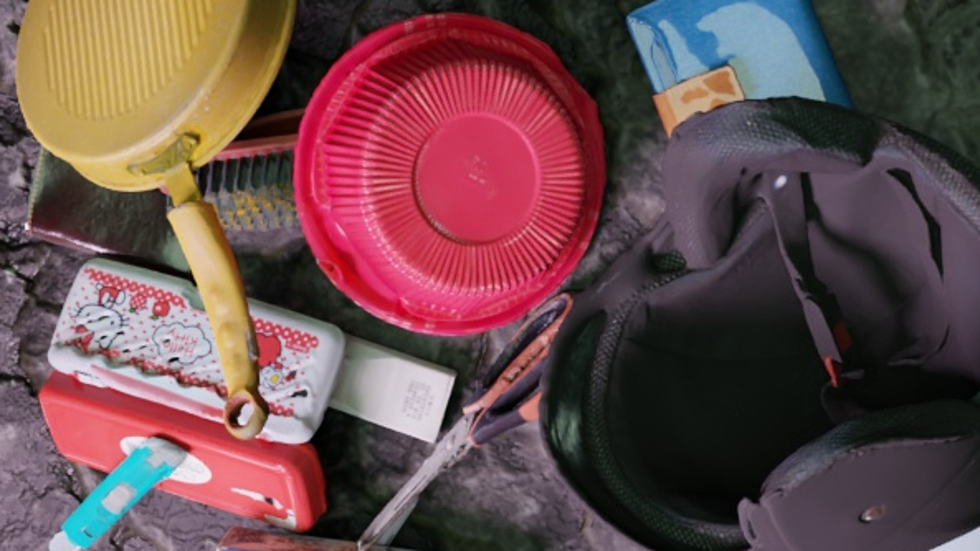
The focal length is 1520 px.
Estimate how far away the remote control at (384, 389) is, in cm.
98.2
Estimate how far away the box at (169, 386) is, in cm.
97.7
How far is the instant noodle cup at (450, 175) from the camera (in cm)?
88.5
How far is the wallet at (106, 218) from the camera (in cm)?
99.8
